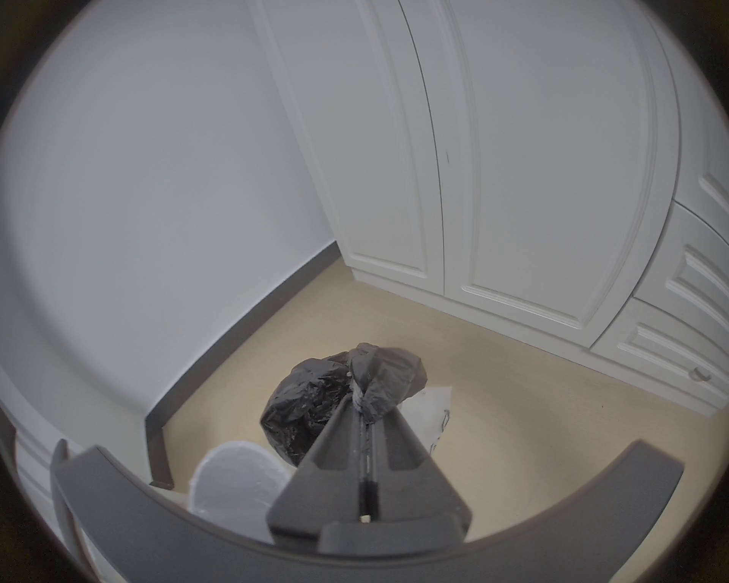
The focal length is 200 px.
distance camera the spot at pixel <206, 320>
A rough figure will do.
around 593 millimetres
Which is nearer in depth, the spot at pixel <472, 375> or the spot at pixel <477, 220>?
the spot at pixel <477, 220>
What's the distance to the spot at pixel <203, 401> from the camera position? A rough figure will do.
around 548 millimetres
How far does the camera sit from the spot at pixel <294, 342>? A rough figure will do.
around 666 millimetres
How far are the spot at pixel <294, 342> and the spot at pixel <242, 241> from each other? A rough figure will do.
around 409 millimetres
Report the depth value at the spot at pixel <242, 286>. A rough figure will do.
around 673 millimetres
Is the spot at pixel <242, 241> at less than 1000 millimetres from the camera? Write 1 for yes and 0 for no.
1
